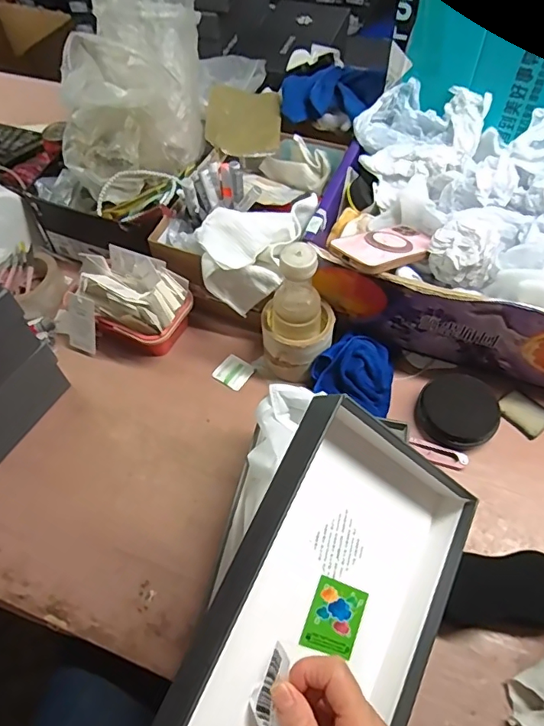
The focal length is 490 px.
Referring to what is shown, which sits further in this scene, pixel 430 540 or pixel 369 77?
pixel 369 77

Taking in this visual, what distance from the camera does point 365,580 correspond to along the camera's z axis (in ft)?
1.24

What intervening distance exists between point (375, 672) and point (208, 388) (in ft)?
1.23

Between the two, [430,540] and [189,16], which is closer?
[430,540]

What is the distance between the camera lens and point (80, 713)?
0.47m

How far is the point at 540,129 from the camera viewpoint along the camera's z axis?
0.58 meters

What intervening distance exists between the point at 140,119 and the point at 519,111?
0.49 m

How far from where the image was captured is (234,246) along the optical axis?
60.3 cm

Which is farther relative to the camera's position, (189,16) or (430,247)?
(189,16)

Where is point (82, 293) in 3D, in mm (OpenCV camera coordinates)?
(-250, -92, 652)

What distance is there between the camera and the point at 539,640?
47.3 centimetres

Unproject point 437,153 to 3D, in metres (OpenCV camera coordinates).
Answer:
(0.213, -0.269, 0.634)

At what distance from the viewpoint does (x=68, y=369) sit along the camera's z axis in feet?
2.19

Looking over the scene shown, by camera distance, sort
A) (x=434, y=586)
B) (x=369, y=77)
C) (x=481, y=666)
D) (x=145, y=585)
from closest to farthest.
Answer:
(x=434, y=586) → (x=481, y=666) → (x=145, y=585) → (x=369, y=77)

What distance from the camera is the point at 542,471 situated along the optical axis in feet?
1.86

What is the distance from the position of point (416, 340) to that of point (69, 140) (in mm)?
580

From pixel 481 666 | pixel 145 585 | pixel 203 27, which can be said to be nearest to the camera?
pixel 481 666

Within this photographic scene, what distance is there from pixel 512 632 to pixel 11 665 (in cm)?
103.5

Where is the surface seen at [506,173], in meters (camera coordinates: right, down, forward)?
(0.270, -0.219, 0.569)

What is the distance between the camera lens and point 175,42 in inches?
25.85

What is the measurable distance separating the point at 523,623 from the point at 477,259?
375 mm

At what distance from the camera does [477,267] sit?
0.56m

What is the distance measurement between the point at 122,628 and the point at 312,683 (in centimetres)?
26.1
